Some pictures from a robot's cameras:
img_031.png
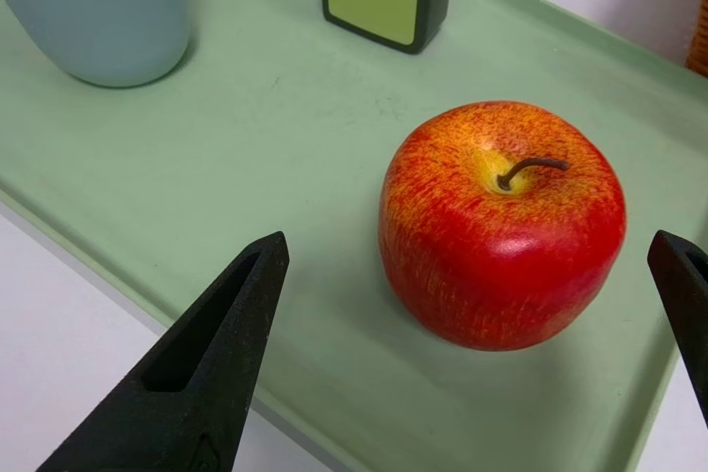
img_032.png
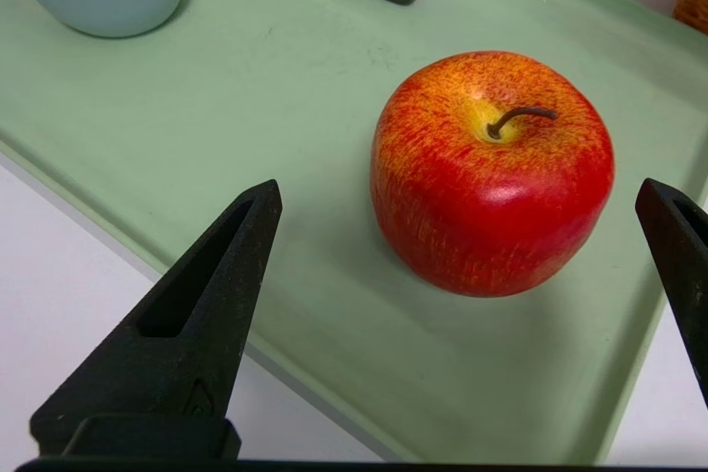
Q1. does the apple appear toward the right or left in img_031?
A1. Right

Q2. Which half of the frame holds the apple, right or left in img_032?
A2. Right

